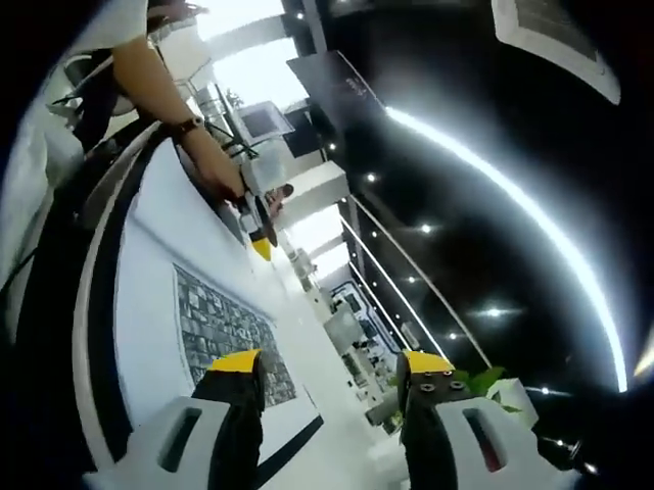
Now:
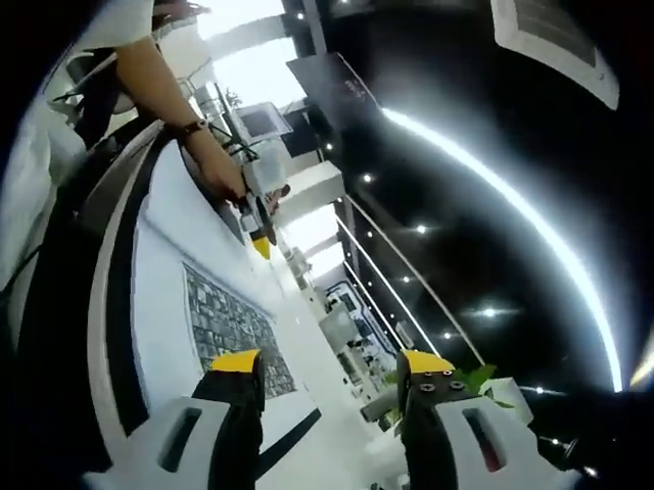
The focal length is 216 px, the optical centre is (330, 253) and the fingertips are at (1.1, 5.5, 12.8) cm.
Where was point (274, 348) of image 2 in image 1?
[274, 353]
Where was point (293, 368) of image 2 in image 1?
[294, 373]
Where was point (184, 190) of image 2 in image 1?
[180, 189]
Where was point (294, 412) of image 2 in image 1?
[295, 421]
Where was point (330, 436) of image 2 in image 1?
[332, 441]
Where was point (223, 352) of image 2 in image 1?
[217, 359]
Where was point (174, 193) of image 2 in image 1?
[168, 192]
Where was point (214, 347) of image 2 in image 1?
[206, 355]
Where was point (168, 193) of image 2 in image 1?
[161, 192]
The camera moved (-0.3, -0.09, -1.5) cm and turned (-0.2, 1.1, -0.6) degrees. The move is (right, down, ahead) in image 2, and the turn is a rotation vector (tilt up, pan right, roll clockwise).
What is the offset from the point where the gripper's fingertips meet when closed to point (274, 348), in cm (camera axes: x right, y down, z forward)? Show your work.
Same point in image 1: (274, 353)
Lens distortion: small
With the camera's turn undone = (274, 353) rotated by (0.2, -1.1, 0.6) degrees = (269, 352)
Disparity in x = 269 - 274 = -5 px, too small to triangulate
Estimated depth ≈ 28.6 cm
Right of the camera ≈ -8.2 cm
Down from the camera ≈ 14.0 cm
From the fingertips = (right, down, depth) - fingertips = (-8.2, 14.0, 28.6) - (1.1, 5.5, 12.8) = (-9.3, 8.5, 15.8) cm
Would closing now pinch that exact spot? no
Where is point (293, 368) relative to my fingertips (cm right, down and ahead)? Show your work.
Same point in image 1: (294, 373)
Lens distortion: too large to triangulate
Estimated depth ≈ 31.9 cm
Right of the camera ≈ -6.1 cm
Down from the camera ≈ 19.2 cm
From the fingertips = (right, down, depth) - fingertips = (-6.1, 19.2, 31.9) - (1.1, 5.5, 12.8) = (-7.2, 13.7, 19.1) cm
Would closing now pinch that exact spot? no
